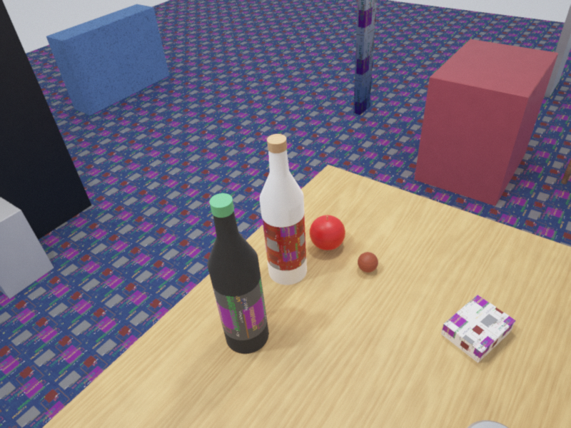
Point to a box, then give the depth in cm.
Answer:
[477,327], 74.1 cm

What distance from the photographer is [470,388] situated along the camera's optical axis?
27.35 inches

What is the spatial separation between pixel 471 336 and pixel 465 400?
10.1cm

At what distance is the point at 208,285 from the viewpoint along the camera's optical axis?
88.5 cm

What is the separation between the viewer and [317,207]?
1.045m

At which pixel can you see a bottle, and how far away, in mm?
(236, 282), 648 mm

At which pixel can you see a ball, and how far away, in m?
[367, 262], 0.860 m

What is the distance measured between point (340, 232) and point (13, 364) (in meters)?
1.600

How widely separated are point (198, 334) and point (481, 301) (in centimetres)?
49.4

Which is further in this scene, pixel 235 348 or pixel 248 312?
pixel 235 348

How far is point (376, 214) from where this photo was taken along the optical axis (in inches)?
39.99

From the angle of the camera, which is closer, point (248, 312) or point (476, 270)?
point (248, 312)

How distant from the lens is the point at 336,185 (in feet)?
3.633

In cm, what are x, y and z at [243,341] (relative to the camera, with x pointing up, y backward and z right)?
(-20.8, -74.1, -6.9)

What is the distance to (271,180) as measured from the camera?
745 mm

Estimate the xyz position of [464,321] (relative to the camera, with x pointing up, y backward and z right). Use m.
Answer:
(-0.178, -0.752, 0.296)

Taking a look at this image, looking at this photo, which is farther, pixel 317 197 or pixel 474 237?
pixel 317 197

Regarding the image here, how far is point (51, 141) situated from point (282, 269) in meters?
1.868

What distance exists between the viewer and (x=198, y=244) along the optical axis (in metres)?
2.273

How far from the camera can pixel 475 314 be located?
760 millimetres
